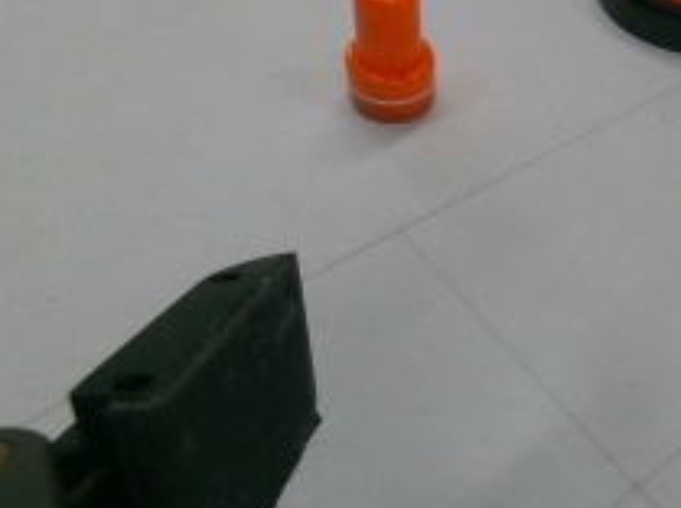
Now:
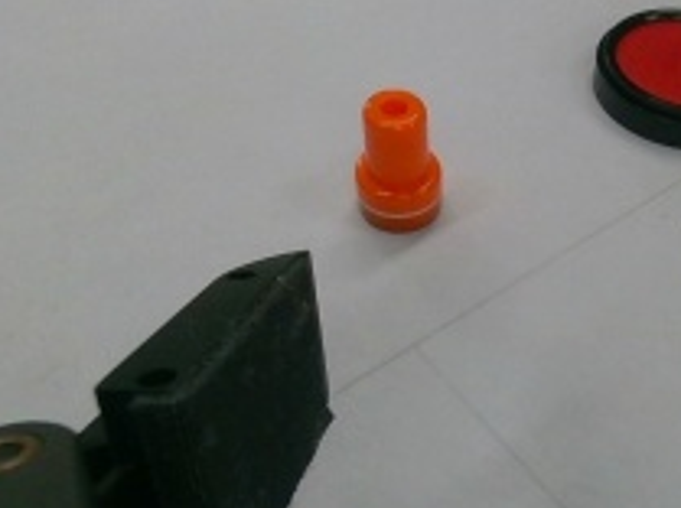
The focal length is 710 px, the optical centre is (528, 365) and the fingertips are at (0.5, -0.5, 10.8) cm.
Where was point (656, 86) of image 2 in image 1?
out of view
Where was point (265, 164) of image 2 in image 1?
[255, 51]
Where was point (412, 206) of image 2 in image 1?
[403, 94]
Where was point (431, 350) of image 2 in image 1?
[418, 234]
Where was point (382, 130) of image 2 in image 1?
[372, 4]
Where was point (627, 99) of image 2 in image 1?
out of view
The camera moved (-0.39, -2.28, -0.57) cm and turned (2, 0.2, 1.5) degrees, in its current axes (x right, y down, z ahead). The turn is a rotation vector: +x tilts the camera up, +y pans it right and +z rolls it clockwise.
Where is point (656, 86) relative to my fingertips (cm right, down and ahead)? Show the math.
Match in image 1: out of view, so can't triangulate
Depth by eye ≈ 24.9 cm
Right of the camera = (x − centre x) × depth ÷ focal length = (656 − 528) × 24.9 ÷ 710 = 4.5 cm
Down from the camera = (y − centre y) × depth ÷ focal length = (86 − 365) × 24.9 ÷ 710 = -9.8 cm
From the fingertips = (right, down, depth) − fingertips = (4.5, -9.8, 24.9) − (0.5, -0.5, 10.8) = (4.0, -9.3, 14.1) cm
Would the fingertips close on that exact spot? no
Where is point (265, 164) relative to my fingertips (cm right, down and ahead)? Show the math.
Match in image 1: (255, 51)
Lens distortion: small
Without the rotation = (255, 51) rotated by (-2, -0.2, -1.5) degrees = (248, 87)
Parallax in y = 87 − 164 = -77 px
Pixels from centre = 87 − 365 = -278 px
Depth = (focal length × move down − pixels from centre × move ahead) ÷ parallax = (710 × (-2.28) − (-278) × (-0.57)) ÷ (-77) = (-1618.8 − 158.46) ÷ (-77) = -1777.26 ÷ (-77) = 23.1 cm
Right of the camera = (x − centre x) × depth ÷ focal length = (265 − 528) × 23.1 ÷ 710 = -8.6 cm
Down from the camera = (y − centre y) × depth ÷ focal length = (164 − 365) × 23.1 ÷ 710 = -6.5 cm
From the fingertips = (right, down, depth) − fingertips = (-8.6, -6.5, 23.1) − (0.5, -0.5, 10.8) = (-9.1, -6.0, 12.3) cm
Would the fingertips close on that exact spot? no
